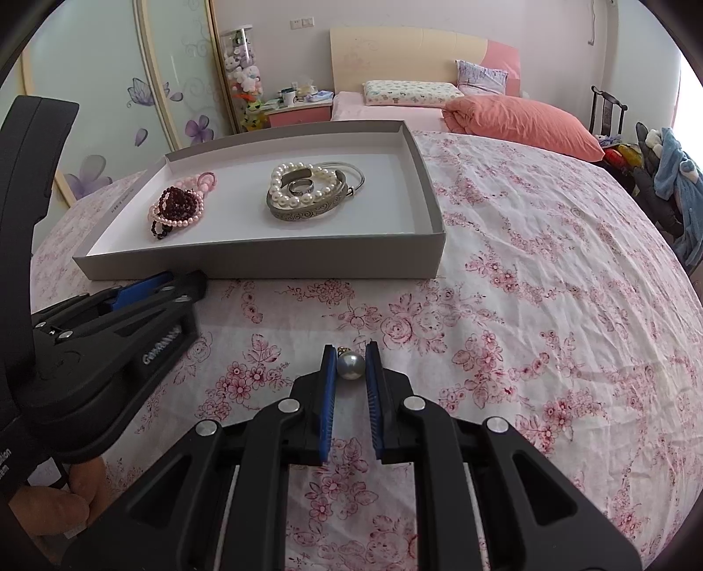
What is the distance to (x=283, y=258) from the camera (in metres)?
0.14

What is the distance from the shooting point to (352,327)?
14.0 cm

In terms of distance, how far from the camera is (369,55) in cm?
141.0

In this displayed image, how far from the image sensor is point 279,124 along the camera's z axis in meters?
1.61

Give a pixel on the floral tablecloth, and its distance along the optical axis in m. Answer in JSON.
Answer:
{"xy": [548, 280], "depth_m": 0.148}

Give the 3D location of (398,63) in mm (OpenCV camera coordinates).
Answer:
(339, -1596, 1441)

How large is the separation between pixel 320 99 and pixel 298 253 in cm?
190.2

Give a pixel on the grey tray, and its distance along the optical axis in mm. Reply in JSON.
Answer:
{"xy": [263, 258], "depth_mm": 146}

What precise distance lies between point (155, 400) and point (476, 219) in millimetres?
251

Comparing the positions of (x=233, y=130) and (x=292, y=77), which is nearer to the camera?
(x=292, y=77)

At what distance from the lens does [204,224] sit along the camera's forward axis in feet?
0.69

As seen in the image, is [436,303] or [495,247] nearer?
[436,303]

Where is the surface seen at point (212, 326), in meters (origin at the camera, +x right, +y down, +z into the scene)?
(-0.082, 0.024, 0.145)

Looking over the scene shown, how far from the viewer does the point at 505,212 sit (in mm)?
193

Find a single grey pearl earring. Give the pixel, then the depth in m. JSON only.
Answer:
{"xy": [350, 366], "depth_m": 0.117}

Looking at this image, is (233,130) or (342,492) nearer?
(342,492)

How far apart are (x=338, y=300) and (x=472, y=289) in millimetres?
79

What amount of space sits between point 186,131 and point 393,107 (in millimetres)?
1278

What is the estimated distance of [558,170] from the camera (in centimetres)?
26.3

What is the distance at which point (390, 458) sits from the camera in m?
0.07
